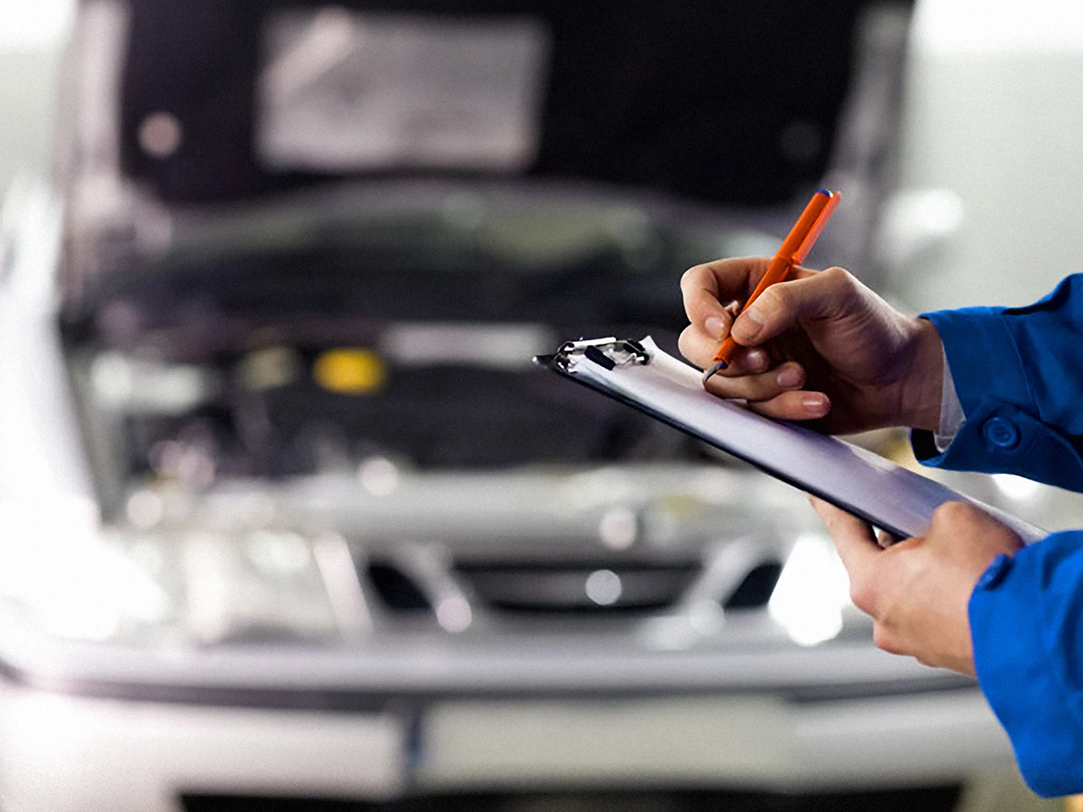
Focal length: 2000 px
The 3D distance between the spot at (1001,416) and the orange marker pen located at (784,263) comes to 17.6 cm.
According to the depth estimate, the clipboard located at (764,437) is 109.5 cm from the camera.
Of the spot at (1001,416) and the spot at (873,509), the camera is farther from the spot at (1001,416).
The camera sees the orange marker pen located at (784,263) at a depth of 118.3 cm.
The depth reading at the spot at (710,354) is 117.2 cm.
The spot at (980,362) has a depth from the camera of 124.2 cm.
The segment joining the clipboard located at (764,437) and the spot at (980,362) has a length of 21.1 cm.
